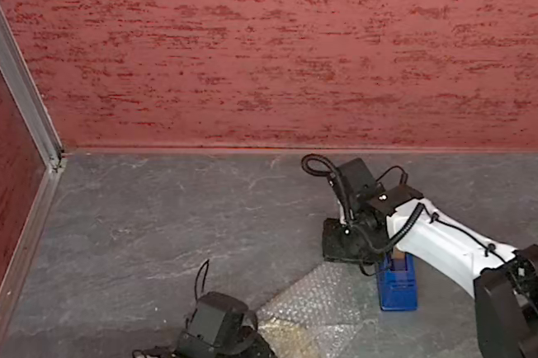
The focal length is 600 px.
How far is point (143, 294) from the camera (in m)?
1.020
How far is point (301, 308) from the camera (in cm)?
97.3
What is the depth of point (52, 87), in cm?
115.5
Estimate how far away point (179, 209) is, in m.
1.146
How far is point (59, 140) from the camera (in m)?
1.254
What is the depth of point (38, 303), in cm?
102.0
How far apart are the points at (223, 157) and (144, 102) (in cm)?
18.7
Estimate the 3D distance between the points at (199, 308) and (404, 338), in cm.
38.1
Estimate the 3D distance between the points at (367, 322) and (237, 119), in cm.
49.3
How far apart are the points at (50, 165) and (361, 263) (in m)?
0.726
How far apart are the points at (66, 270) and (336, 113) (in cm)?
58.1
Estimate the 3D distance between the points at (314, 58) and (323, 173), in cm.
29.7
